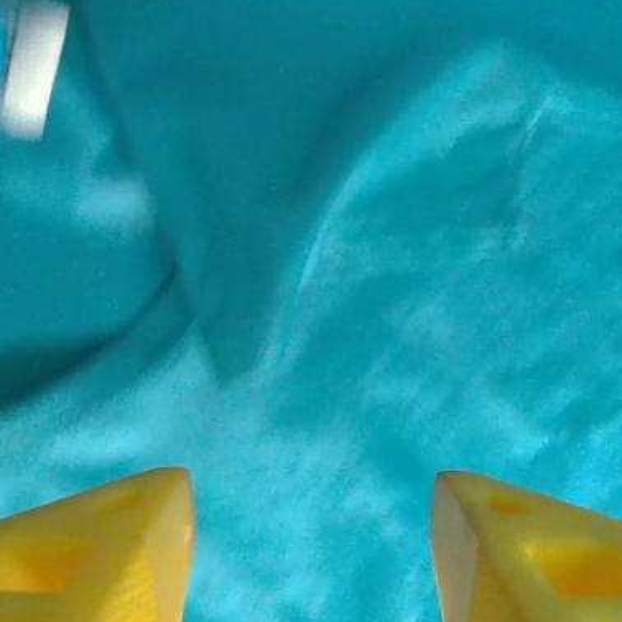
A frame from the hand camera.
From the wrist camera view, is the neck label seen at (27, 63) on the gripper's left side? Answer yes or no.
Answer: Yes.
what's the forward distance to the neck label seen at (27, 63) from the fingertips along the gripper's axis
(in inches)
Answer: 3.5
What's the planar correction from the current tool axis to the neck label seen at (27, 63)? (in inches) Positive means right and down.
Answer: -2.7, -1.9
